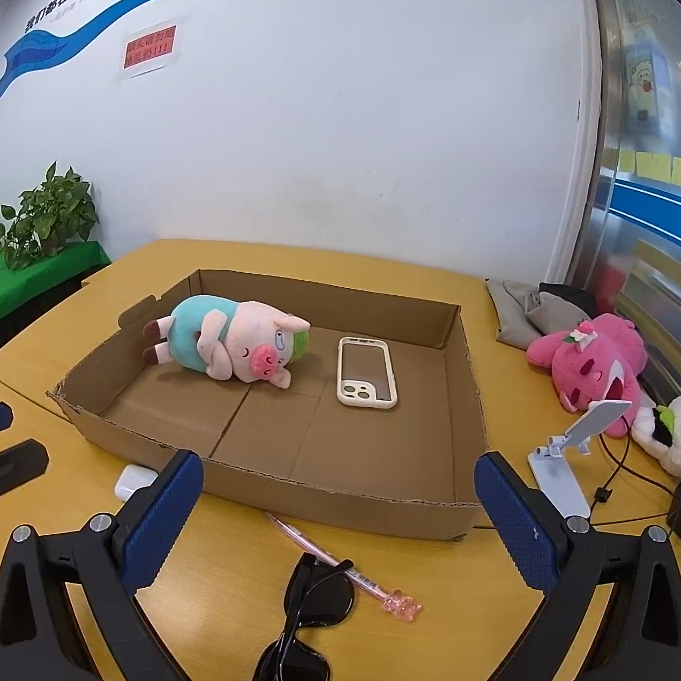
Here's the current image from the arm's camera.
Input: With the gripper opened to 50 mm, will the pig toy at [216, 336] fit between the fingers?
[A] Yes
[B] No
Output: B
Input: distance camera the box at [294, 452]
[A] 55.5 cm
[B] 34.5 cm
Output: B
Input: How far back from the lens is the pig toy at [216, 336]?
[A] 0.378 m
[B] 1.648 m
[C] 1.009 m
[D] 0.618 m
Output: A
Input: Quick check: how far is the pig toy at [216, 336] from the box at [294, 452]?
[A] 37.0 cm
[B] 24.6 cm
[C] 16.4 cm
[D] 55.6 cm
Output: C
